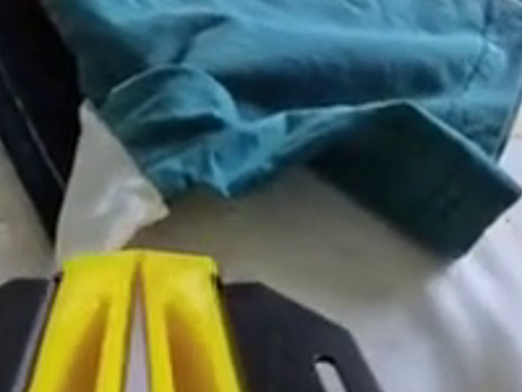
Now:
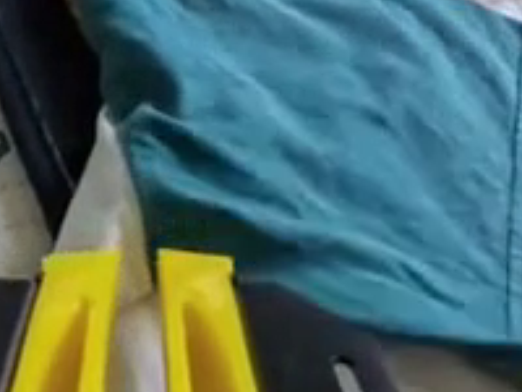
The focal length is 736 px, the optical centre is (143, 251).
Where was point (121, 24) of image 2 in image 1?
[95, 26]
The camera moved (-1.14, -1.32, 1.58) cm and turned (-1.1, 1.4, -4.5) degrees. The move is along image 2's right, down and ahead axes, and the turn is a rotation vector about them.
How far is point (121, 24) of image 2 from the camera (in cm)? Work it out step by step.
Match in image 1: (95, 26)
Lens distortion: too large to triangulate
Estimated depth: about 30.1 cm
